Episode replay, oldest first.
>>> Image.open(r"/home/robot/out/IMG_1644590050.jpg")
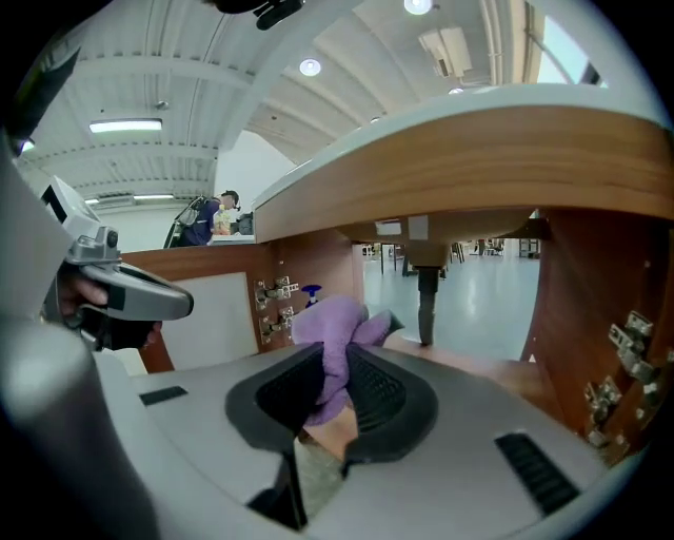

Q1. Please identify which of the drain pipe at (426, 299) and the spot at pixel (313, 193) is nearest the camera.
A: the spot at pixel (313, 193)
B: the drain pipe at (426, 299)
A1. A: the spot at pixel (313, 193)

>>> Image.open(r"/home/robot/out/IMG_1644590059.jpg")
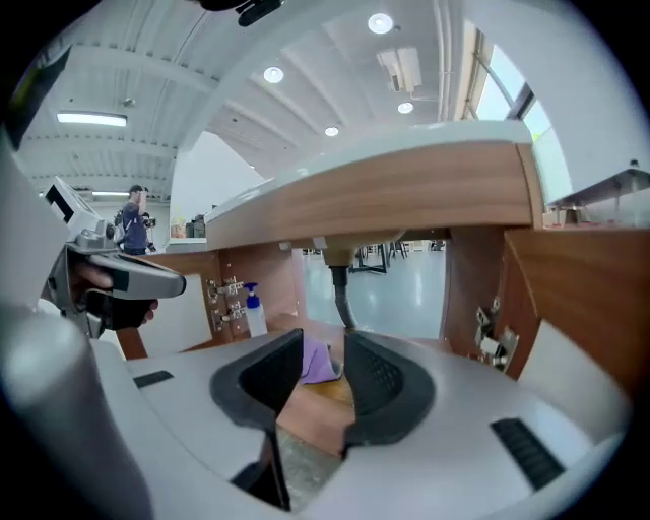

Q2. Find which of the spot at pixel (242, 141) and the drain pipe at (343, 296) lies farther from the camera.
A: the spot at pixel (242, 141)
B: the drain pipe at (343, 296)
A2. A: the spot at pixel (242, 141)

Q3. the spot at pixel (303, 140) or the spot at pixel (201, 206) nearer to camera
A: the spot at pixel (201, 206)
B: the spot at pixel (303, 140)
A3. A: the spot at pixel (201, 206)

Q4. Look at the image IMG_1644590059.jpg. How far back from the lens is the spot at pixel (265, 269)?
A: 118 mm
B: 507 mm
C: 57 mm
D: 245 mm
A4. B: 507 mm

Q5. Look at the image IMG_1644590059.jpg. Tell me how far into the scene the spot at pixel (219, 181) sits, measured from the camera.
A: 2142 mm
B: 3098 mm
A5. B: 3098 mm

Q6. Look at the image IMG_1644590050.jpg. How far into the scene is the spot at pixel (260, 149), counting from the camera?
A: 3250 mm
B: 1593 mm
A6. A: 3250 mm

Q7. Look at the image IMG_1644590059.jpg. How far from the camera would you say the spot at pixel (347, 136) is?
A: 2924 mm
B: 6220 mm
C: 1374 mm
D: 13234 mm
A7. B: 6220 mm

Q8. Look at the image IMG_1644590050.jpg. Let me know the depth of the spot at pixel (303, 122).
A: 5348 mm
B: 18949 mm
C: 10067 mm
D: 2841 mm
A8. A: 5348 mm

